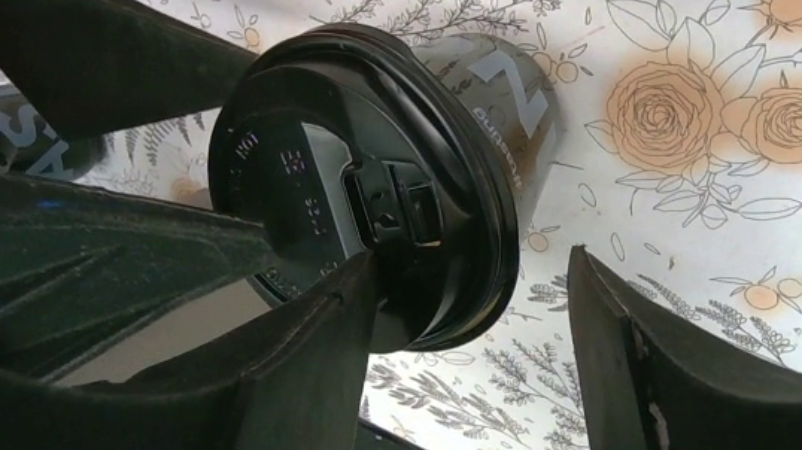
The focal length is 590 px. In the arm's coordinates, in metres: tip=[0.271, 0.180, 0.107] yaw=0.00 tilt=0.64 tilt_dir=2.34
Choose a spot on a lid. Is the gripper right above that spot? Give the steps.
Lid: pixel (343, 146)
Spot straight below the gripper: (472, 265)
Offset right in the image: about -0.030 m
Offset up in the image: about 0.030 m
Image right, in the arm's axes = (cos(yaw), sin(yaw)) = (cos(0.00), sin(0.00)) = (1.000, 0.000)
Image up, in the arm's axes = (-sin(yaw), cos(yaw)) = (0.000, 1.000)
Move = offset right * image right + offset up * image up = -0.030 * (1.000, 0.000) + 0.030 * (0.000, 1.000) = (-0.030, 0.030) m
Goal = tip + move = (0.271, 0.180) + (-0.030, 0.030) = (0.241, 0.210) m
Length of the move = sqrt((-0.030)^2 + 0.030^2) = 0.042 m
Lined up (within 0.02 m)? 0.042 >= 0.02, so no
